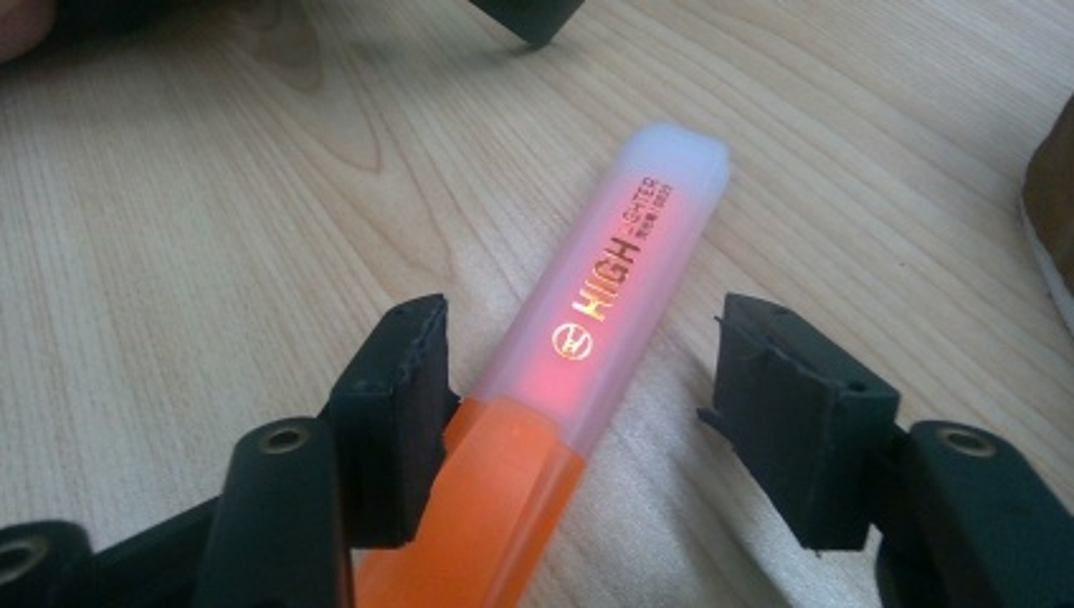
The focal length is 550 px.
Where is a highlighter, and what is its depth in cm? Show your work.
Location: (528, 424)
Endpoints: (499, 348), (608, 417)
Span in the image = √((608 - 499)² + (417 - 348)²) = 129 px
Real span ≈ 2.3 cm
Depth = focal length · real span / span in the image = 550 · 2.3 / 129 = 9.8 cm
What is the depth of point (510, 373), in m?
0.093
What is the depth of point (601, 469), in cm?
10.1
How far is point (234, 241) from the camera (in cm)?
13.0
